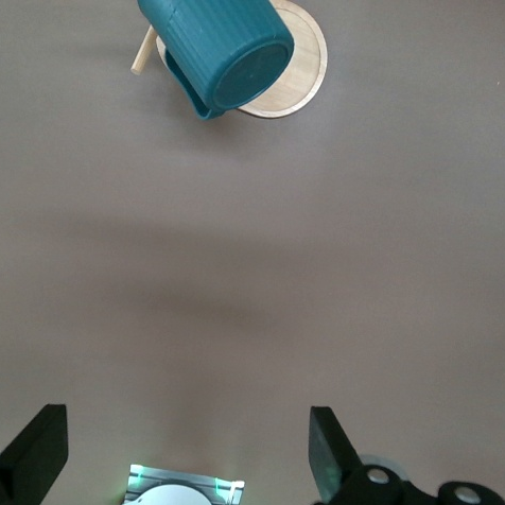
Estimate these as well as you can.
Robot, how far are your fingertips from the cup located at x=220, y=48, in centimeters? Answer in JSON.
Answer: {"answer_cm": 22}
